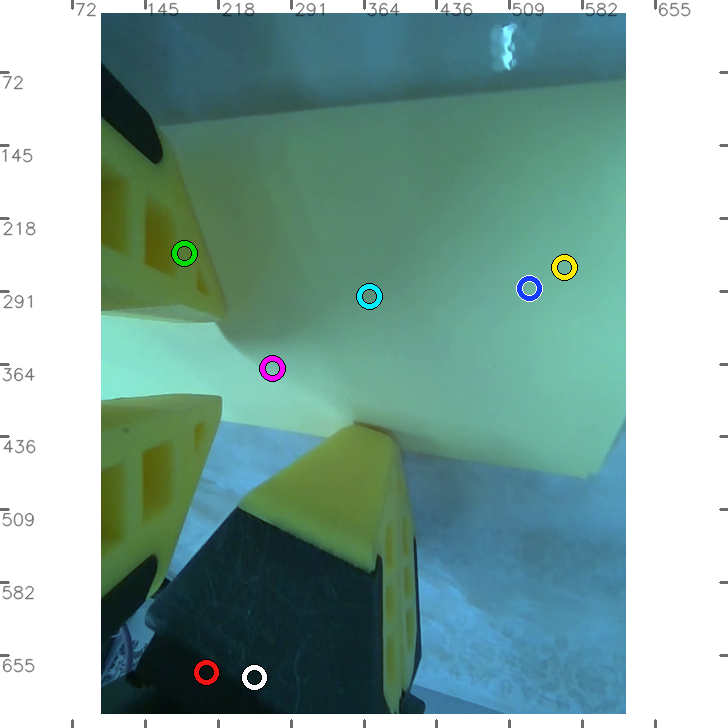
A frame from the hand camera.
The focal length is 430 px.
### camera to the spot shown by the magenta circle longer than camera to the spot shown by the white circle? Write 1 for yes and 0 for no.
1

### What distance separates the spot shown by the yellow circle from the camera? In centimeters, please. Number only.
7.2

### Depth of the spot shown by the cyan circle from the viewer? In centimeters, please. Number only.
8.9

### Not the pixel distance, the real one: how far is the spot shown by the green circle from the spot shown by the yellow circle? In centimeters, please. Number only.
6.3

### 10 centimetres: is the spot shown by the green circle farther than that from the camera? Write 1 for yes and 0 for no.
0

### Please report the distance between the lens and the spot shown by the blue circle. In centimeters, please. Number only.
7.7

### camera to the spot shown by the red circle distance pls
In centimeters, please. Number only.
8.2

